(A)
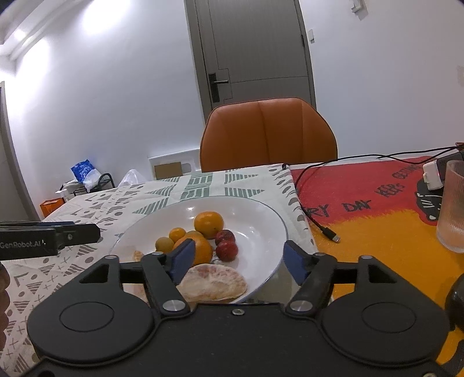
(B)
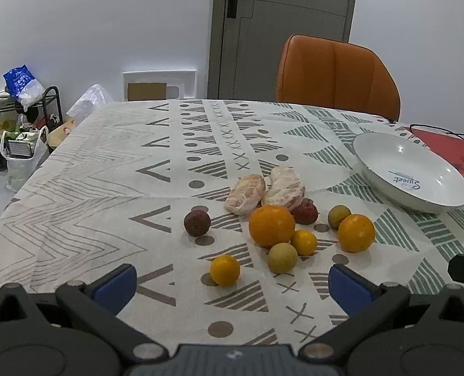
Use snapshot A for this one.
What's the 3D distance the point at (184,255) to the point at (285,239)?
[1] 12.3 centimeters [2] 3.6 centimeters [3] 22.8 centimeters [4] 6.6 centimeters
1
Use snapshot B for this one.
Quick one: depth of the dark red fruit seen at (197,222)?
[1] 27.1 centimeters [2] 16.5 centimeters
1
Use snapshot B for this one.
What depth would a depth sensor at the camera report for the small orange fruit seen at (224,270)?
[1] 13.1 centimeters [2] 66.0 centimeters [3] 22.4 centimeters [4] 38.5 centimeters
3
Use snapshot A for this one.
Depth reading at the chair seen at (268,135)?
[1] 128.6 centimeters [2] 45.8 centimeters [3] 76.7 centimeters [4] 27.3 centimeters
3
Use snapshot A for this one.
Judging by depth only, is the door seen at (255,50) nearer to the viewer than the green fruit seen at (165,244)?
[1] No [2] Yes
1
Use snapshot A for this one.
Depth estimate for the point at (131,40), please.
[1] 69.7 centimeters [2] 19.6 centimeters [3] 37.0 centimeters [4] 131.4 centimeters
4
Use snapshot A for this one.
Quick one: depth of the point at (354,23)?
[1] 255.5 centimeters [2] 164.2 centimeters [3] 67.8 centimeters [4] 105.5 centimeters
3
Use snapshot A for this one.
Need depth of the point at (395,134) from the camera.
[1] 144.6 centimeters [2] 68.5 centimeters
2
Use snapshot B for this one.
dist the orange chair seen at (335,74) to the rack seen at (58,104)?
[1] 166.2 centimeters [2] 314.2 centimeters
1
